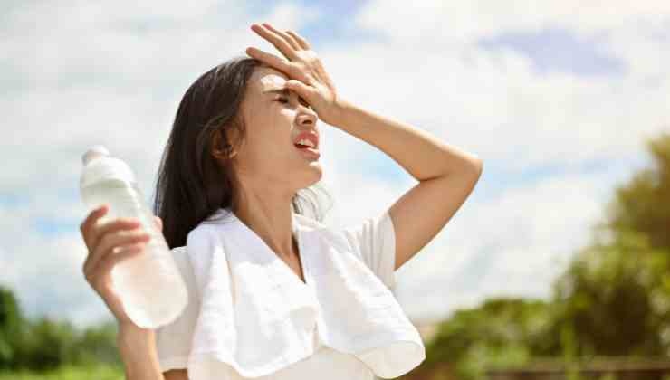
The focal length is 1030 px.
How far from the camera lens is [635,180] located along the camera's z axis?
18984mm

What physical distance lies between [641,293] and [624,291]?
0.17 metres

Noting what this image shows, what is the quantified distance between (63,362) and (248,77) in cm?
925

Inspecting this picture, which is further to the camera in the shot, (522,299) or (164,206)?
(522,299)

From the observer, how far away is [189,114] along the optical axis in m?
2.19

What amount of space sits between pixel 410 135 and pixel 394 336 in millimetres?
510

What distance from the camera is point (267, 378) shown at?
1927 mm

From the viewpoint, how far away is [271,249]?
6.97 feet

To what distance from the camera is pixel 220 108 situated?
2139 millimetres

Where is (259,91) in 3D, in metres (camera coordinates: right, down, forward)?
(-0.16, -0.20, 2.13)

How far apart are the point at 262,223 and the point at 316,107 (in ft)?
0.91

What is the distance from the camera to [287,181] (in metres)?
2.09

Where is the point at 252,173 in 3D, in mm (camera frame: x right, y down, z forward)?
(-170, -34, 2119)

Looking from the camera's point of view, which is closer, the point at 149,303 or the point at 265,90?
the point at 149,303

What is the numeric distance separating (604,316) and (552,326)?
21.5 inches

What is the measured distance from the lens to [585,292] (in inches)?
423

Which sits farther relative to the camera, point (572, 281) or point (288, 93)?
point (572, 281)

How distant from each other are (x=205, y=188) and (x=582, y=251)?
9.52 m

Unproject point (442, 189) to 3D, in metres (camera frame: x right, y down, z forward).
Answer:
(0.25, 0.00, 2.37)

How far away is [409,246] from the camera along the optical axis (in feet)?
7.73

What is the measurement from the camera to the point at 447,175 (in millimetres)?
2391

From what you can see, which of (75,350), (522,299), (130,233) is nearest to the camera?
(130,233)

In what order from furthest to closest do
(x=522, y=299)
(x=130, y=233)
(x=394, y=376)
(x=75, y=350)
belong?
(x=522, y=299), (x=75, y=350), (x=394, y=376), (x=130, y=233)
